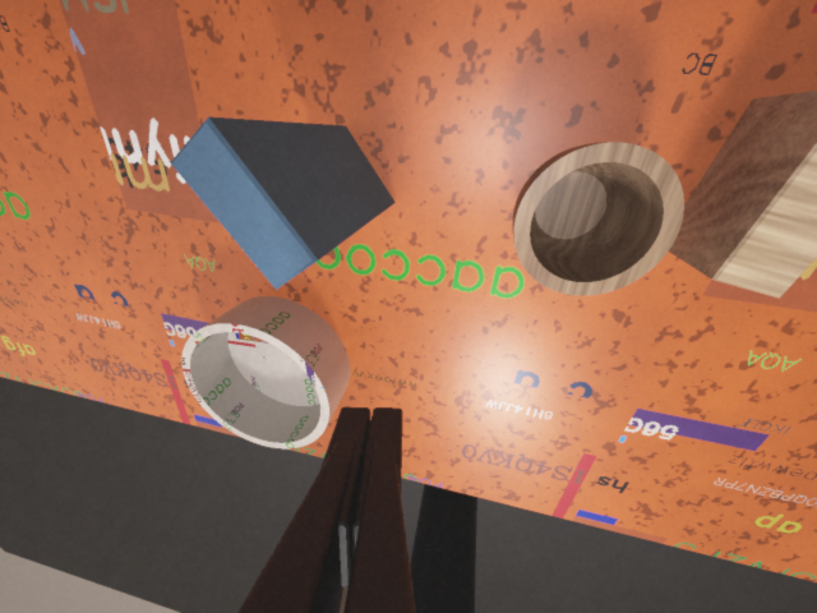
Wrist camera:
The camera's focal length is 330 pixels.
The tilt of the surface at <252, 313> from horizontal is 89 deg.
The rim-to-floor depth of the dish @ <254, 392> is 1 inch.
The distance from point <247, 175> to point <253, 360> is 6 inches.
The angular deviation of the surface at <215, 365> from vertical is 1 deg.
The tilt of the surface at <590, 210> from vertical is 90 deg.
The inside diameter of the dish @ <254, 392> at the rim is 3 inches.
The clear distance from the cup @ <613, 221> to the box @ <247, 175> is 2 inches.
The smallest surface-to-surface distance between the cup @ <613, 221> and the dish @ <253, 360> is 4 inches.
